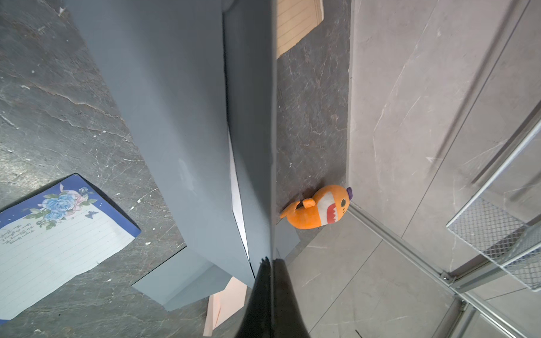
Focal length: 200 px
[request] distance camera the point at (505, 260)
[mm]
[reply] 337 millimeters.
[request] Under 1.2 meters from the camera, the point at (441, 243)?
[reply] Yep.
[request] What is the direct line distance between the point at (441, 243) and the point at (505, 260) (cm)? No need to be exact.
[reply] 32 centimeters.
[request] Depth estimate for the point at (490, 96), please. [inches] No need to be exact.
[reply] 12 inches.
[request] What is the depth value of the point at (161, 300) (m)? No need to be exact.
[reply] 0.41 meters.
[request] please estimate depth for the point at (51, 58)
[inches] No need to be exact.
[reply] 7 inches.
